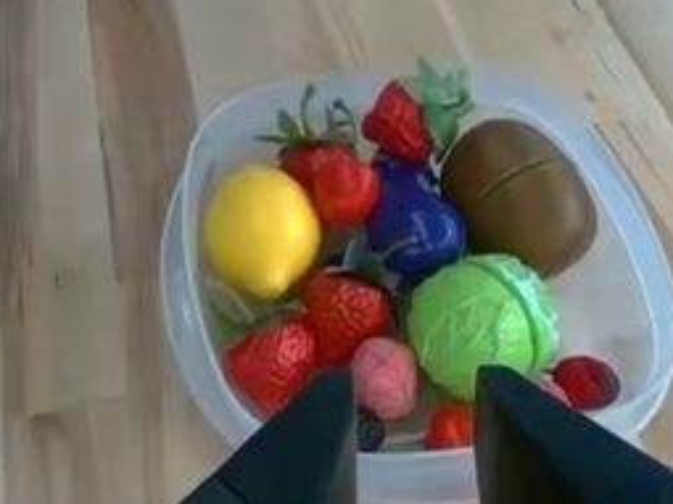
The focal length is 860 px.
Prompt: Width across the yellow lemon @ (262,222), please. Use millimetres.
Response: 43 millimetres.

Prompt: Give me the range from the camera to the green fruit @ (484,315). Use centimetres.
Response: 29.0 centimetres.

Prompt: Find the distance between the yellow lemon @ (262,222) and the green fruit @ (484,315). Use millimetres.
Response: 84 millimetres.

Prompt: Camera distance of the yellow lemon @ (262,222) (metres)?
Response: 0.305 metres.

